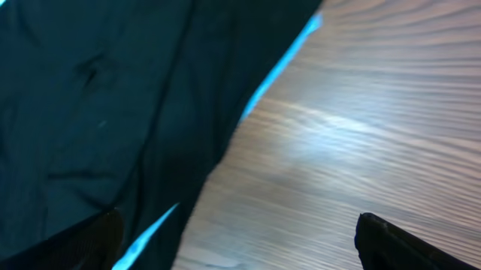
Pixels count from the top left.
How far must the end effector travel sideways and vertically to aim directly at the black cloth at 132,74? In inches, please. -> left by 4.0 inches, up by 0.9 inches
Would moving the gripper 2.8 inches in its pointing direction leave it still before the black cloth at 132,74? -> yes
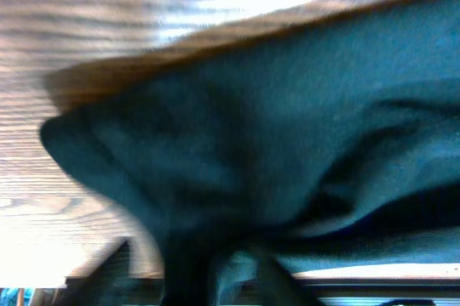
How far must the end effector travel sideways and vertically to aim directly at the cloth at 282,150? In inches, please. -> right by 1.5 inches, up by 0.8 inches
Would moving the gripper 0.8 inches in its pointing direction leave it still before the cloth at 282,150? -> yes
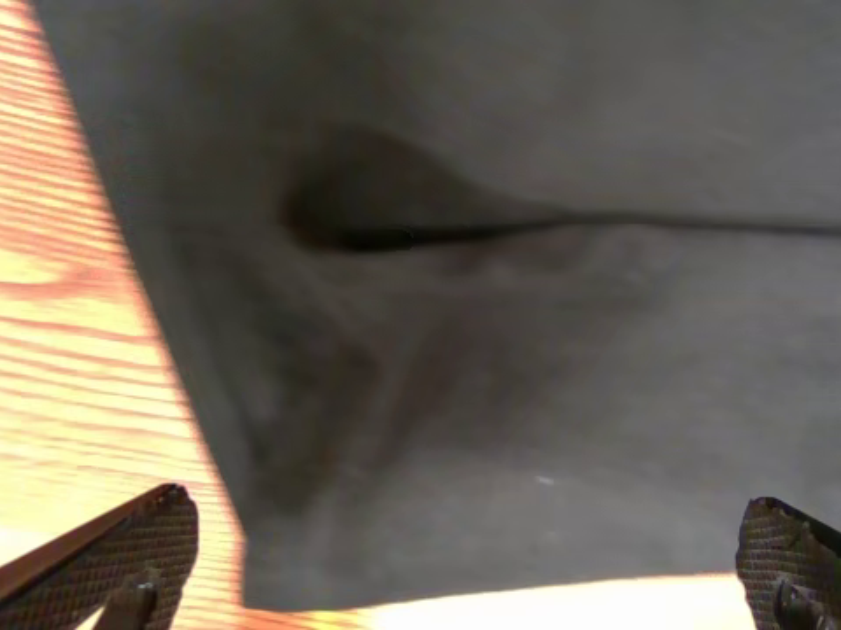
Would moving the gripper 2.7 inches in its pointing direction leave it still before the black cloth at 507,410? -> yes
